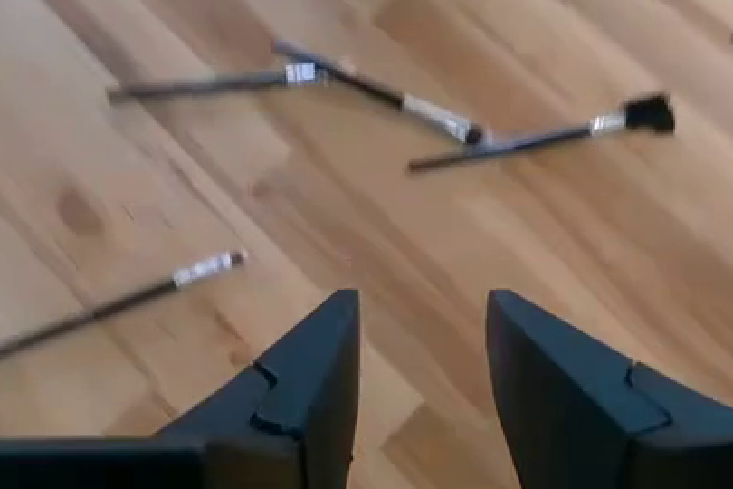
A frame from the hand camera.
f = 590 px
- quick one: does the thin brush near (214, 265) move right or left to get to the makeup brush near (645, 113)?
A. right B. left
- A
- Quick one: in the image, is the thin brush near (214, 265) down or up from the makeup brush near (645, 113)?
A. up B. down
- B
